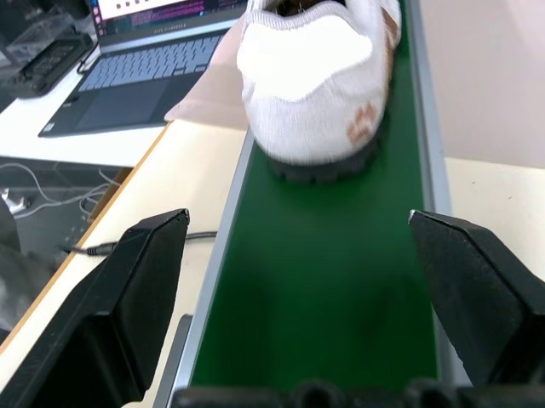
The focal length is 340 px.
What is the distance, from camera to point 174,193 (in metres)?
0.27

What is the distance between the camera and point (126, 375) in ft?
0.22

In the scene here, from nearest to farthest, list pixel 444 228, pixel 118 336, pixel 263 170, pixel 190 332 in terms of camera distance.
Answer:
1. pixel 118 336
2. pixel 444 228
3. pixel 190 332
4. pixel 263 170

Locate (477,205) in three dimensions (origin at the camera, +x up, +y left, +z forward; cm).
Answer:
(0.0, -11.8, 19.2)

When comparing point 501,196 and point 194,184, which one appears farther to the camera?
point 194,184

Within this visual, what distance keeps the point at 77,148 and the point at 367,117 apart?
40.8 cm

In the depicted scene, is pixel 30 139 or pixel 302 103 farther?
pixel 30 139

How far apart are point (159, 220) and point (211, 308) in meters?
0.06

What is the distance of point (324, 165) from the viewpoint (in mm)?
152

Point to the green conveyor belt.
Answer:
[332, 281]

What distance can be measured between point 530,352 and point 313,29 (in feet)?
0.40

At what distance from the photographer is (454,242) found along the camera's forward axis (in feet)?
0.26

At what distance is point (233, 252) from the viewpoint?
148 mm

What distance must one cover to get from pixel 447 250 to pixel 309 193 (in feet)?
0.25

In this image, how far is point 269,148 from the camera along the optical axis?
0.505 ft

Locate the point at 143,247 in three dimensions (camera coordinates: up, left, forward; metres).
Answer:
(-0.009, 0.028, 0.073)

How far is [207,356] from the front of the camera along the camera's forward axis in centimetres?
12.4

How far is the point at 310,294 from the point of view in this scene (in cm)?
12.4
